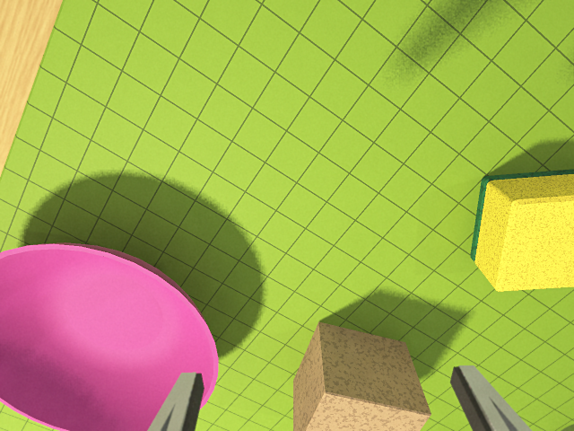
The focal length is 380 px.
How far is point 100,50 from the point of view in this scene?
0.19 m

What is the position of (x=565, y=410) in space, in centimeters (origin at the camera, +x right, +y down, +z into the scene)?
(22.7, 15.9, 30.8)

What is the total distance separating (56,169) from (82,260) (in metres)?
0.06

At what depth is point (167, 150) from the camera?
0.21m

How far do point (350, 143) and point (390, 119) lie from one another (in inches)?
0.97

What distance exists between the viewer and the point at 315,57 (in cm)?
19.2

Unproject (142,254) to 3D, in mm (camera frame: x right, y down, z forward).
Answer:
(-94, 25, 245)

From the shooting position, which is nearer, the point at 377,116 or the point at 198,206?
the point at 377,116

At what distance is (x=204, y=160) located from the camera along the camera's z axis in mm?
217

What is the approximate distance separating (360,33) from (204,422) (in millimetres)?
315

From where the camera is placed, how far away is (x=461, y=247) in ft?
0.79

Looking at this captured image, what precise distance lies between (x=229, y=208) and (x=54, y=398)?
18.7cm

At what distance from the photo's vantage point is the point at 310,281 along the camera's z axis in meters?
0.25

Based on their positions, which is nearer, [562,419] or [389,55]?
[389,55]

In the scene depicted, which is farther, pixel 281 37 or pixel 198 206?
pixel 198 206

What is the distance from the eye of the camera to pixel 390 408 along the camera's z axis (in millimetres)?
221

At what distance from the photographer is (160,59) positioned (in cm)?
19.3
